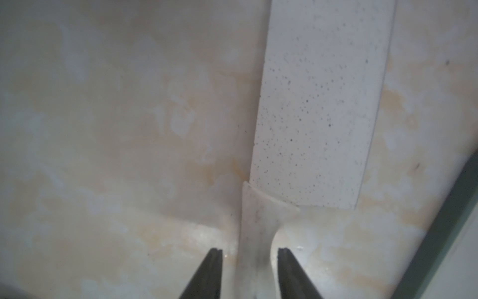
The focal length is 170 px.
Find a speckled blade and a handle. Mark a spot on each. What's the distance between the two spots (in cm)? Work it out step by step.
Speckled blade: pixel (317, 116), depth ~ 9.5 cm
Handle: pixel (254, 248), depth ~ 10.6 cm
Gap in the image plane ~ 8.3 cm
Depth gap = 10.6 - 9.5 = 1.1 cm
Straight-line distance = sqrt(gap in the image plane**2 + depth gap**2) = sqrt(8.3**2 + 1.1**2) = 8.4 cm
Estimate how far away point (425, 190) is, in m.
0.10
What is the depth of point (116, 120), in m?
0.10
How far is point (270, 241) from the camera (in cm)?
10.4
